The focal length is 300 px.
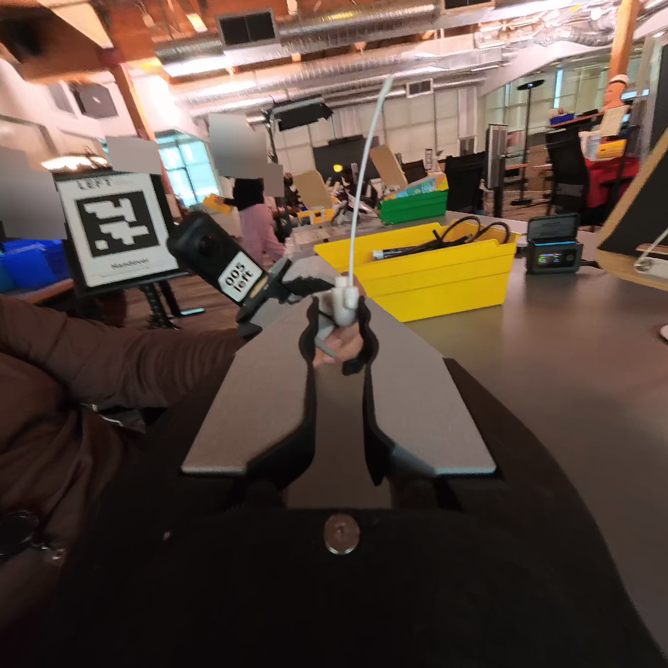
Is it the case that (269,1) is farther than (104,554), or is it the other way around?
(269,1)

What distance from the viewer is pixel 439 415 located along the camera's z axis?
0.248 ft

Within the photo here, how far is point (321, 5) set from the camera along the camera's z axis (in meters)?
3.82

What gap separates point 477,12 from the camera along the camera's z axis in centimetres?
360.8

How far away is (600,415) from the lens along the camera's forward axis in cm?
23.9

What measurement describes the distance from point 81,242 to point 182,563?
0.92 metres

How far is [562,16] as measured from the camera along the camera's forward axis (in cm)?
452.6

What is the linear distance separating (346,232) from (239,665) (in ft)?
4.51

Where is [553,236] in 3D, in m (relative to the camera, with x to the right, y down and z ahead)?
(0.393, -0.176, 0.522)

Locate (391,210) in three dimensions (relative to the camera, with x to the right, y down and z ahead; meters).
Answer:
(0.251, -0.538, 1.273)

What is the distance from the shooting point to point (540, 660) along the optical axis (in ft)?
0.13

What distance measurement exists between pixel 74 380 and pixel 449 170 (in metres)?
2.31

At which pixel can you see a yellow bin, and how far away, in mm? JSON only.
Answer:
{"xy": [420, 270], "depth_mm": 401}

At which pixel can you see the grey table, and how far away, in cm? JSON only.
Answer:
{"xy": [544, 356], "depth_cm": 31.8}

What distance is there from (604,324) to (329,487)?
0.37m

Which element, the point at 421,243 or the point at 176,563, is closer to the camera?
the point at 176,563

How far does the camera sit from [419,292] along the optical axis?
41.9 centimetres

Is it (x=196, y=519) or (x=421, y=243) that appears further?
(x=421, y=243)

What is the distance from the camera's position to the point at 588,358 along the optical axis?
30.3 cm
